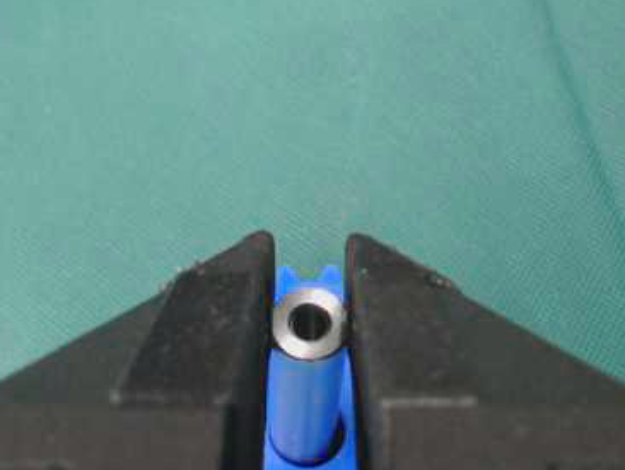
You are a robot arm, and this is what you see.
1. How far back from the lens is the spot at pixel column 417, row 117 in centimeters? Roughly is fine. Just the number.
28
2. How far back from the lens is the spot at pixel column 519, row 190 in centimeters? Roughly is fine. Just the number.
27
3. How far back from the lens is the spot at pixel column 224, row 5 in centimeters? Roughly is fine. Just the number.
30
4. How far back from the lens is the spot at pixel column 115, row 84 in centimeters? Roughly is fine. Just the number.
29
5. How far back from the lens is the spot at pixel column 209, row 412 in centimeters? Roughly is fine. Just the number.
10
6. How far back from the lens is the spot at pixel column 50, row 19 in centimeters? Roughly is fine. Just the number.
30
